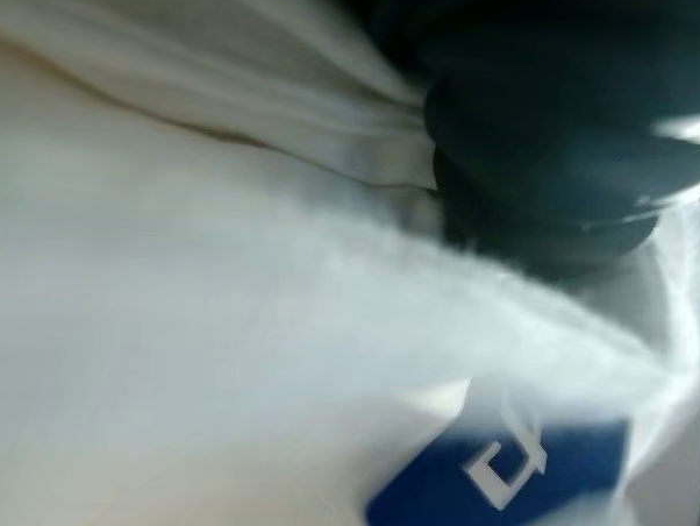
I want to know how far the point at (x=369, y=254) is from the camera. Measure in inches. Roughly 4.8 inches.
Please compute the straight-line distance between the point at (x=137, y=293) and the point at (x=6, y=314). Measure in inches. Roughly 1.1 inches.
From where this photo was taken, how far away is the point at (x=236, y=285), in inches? Roughly 4.4 inches.
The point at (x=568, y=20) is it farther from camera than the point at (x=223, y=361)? No.
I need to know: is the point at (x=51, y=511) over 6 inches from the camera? No.
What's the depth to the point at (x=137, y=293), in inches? Roughly 4.1 inches.
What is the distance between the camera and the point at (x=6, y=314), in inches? Roughly 3.5 inches.
